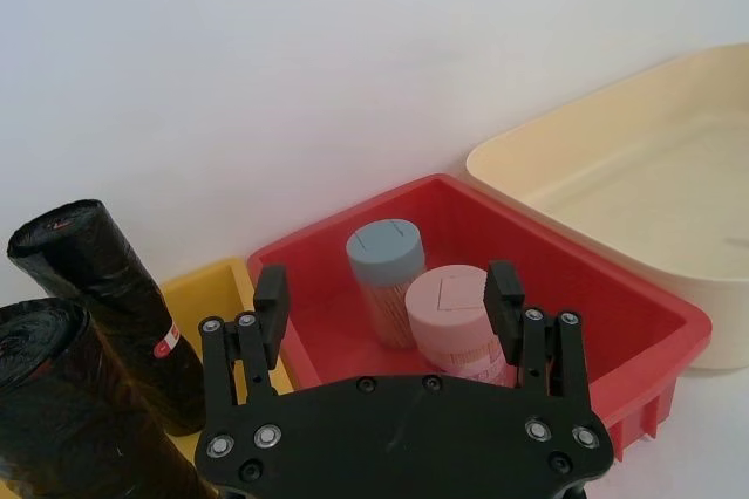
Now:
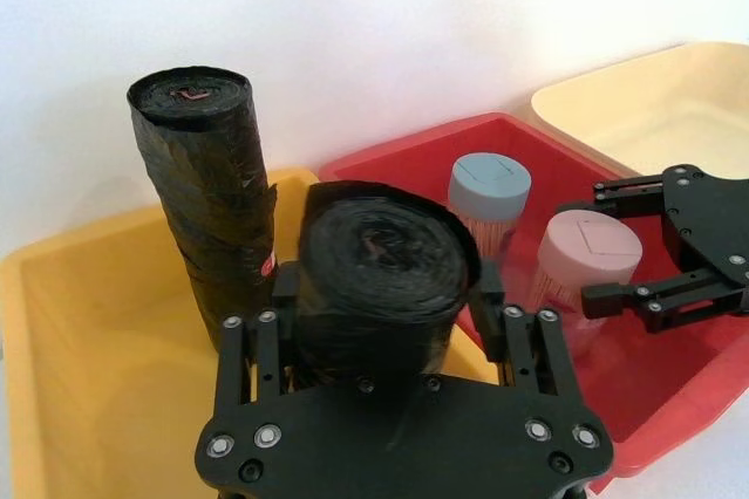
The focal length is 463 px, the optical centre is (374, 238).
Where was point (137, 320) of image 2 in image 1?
hidden
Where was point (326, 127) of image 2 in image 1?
[250, 218]
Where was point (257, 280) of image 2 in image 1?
[153, 361]
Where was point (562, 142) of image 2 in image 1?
[488, 193]
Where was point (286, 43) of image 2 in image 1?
[188, 161]
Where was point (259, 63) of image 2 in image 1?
[167, 181]
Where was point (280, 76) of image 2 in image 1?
[190, 187]
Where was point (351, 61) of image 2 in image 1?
[257, 161]
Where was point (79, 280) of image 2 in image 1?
hidden
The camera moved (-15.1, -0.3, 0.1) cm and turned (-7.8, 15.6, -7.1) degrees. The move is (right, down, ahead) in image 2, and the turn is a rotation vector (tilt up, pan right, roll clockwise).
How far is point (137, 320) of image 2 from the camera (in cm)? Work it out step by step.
Match in image 1: hidden, so can't triangulate
Depth by eye ≈ 29.3 cm
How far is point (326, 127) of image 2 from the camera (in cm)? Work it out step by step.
Match in image 1: (250, 218)
Lens distortion: small
With the camera's turn undone = (250, 218) rotated by (7.8, -15.6, 7.1) degrees = (105, 121)
Shift in x = 105 − 326 = -221 px
Pixels from centre = 105 − 374 = -269 px
Depth = (focal length × move right − pixels from centre × move ahead) ÷ shift = (463 × (-15.1) − (-269) × 0.1) ÷ (-221) = (-6991.3 − (-26.9)) ÷ (-221) = -6964.4 ÷ (-221) = 31.5 cm
